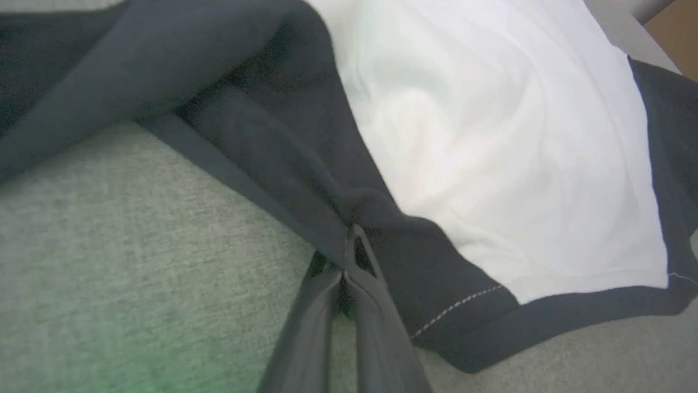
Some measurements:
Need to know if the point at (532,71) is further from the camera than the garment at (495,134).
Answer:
Yep.
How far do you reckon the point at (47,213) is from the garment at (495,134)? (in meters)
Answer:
About 0.162 meters.
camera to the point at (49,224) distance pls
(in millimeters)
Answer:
About 73 millimeters.
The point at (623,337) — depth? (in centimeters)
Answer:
About 12.5 centimeters.
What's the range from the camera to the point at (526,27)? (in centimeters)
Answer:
About 17.9 centimeters.
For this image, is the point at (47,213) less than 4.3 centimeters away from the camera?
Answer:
Nope.
